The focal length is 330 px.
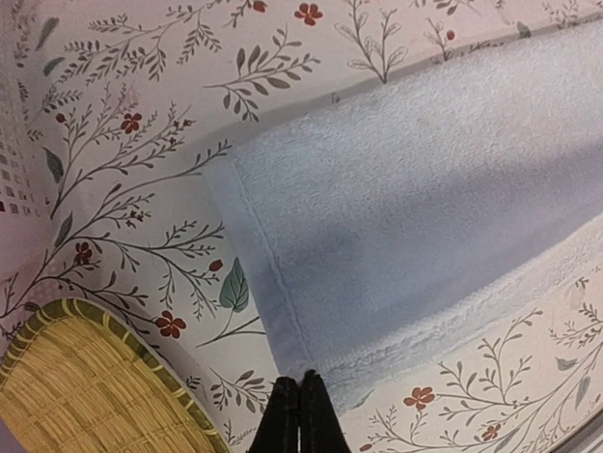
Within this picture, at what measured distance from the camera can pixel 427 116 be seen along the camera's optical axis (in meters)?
0.167

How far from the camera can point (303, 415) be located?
72 millimetres

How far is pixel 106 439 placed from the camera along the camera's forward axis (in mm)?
180

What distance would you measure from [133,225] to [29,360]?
0.428 ft

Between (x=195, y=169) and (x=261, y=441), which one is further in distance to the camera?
(x=195, y=169)

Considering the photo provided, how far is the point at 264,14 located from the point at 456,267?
18.6 centimetres

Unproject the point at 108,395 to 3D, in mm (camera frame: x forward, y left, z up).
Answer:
(180, 133, -117)

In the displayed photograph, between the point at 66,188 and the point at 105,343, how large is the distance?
105 millimetres

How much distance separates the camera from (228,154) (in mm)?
177

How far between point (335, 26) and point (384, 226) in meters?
0.122

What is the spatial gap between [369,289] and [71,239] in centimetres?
19.0

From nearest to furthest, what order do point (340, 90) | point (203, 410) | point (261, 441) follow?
point (261, 441) → point (203, 410) → point (340, 90)

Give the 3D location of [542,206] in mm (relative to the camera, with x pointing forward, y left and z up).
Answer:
(165, -148, 12)

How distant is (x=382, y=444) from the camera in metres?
0.184

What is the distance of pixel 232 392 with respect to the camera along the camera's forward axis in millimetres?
184

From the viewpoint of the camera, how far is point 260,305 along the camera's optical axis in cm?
17.7

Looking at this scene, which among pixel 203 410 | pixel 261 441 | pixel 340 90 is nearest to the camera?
pixel 261 441

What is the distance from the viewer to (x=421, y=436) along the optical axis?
7.23 inches

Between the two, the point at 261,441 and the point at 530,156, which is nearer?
the point at 261,441

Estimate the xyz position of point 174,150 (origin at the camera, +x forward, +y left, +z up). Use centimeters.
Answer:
(17.8, 7.4, 4.4)

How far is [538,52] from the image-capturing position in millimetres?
160

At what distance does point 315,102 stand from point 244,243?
8.7cm
